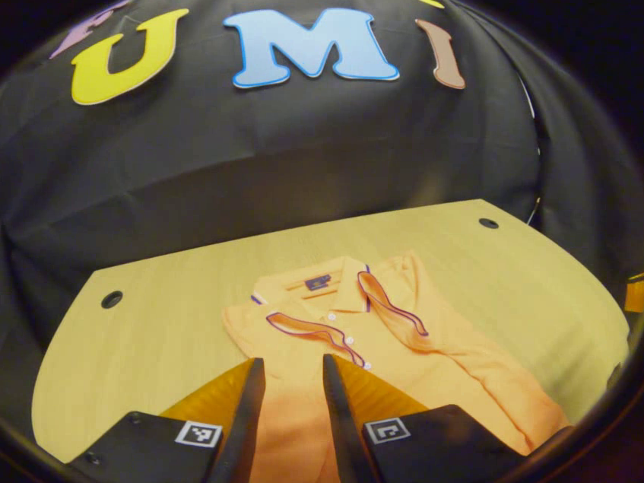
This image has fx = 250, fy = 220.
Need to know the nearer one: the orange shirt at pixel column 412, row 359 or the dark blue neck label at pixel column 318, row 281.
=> The orange shirt.
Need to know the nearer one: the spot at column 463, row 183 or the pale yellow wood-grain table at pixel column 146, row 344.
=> The pale yellow wood-grain table at pixel column 146, row 344.
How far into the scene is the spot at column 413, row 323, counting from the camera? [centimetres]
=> 25.6 centimetres.
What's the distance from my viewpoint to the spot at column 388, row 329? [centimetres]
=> 27.7 centimetres.
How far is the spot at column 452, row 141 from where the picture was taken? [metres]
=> 0.596 metres.
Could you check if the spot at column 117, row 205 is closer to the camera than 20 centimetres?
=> Nope.
